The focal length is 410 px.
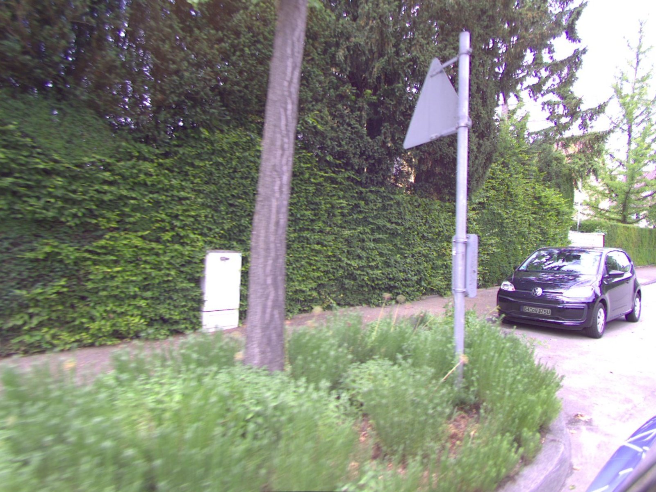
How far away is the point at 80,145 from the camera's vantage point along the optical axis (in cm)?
457

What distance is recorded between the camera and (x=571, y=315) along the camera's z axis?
673cm

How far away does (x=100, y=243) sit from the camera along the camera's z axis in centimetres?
478

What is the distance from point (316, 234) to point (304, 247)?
0.32 meters

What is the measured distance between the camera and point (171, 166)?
212 inches

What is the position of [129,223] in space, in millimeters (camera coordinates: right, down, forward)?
(-2496, -277, 5001)

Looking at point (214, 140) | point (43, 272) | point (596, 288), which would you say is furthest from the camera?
point (596, 288)

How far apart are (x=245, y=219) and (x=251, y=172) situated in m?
0.70

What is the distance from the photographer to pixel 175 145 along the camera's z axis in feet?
17.6

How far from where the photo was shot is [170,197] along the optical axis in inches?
209

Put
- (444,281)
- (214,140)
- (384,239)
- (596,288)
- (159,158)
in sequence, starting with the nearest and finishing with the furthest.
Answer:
1. (159,158)
2. (214,140)
3. (596,288)
4. (384,239)
5. (444,281)

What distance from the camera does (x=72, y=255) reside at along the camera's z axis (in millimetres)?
4561

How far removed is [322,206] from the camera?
23.5 feet

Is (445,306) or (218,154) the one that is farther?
(445,306)

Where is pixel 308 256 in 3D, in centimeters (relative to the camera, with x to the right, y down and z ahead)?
(-35, 17, 714)

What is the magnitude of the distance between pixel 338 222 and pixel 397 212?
167cm

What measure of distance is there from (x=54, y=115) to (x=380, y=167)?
538 centimetres

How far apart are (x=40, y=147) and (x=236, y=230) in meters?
2.66

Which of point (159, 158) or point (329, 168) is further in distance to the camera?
point (329, 168)

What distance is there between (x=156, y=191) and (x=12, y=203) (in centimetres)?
155

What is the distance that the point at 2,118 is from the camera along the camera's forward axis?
4.04m

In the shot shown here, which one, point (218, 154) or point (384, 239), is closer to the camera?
point (218, 154)

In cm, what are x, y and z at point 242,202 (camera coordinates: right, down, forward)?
(-130, -63, 610)
